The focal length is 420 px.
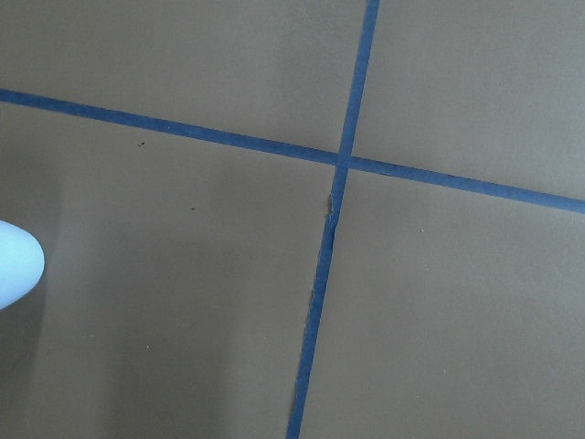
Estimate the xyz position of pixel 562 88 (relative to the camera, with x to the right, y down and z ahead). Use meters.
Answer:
(0.224, -0.108, 0.351)

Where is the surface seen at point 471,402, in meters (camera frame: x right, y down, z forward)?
(0.142, 0.148, 0.337)

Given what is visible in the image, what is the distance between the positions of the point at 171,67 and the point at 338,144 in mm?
147

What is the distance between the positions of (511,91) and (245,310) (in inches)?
11.08

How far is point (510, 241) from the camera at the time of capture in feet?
1.128

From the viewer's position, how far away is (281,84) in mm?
340

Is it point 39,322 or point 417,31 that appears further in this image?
point 417,31

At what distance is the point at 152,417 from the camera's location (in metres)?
0.326

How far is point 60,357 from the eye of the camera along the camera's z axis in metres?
0.325

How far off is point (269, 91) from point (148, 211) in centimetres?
13.5

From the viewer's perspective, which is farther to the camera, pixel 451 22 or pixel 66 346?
pixel 451 22

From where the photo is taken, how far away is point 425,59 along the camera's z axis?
0.346 metres

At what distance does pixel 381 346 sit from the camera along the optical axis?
336 millimetres

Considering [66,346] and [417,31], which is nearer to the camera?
[66,346]

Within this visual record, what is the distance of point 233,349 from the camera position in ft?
1.085

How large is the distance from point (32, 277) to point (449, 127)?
0.341 metres

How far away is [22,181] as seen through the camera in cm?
32.8

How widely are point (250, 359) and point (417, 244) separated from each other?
0.527ft

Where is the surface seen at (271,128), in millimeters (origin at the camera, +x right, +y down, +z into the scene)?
(-18, -72, 338)

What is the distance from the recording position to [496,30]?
350mm

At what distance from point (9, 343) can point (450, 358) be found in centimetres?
34.4
